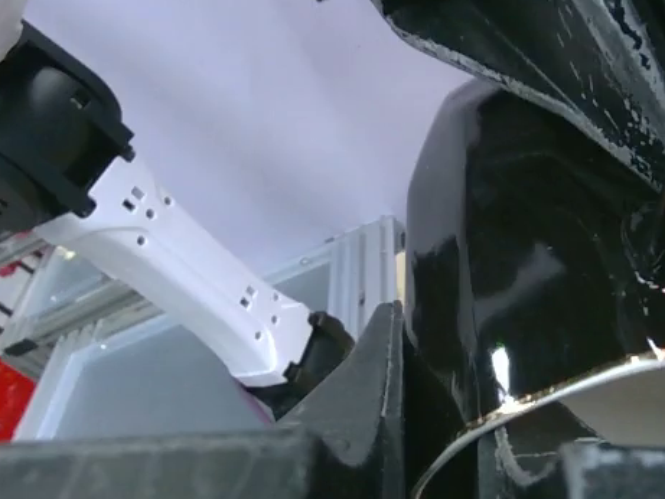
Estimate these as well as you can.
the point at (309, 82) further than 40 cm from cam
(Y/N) Y
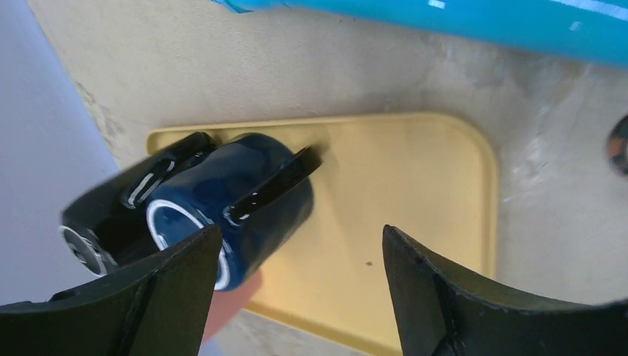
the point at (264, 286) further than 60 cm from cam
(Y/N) N
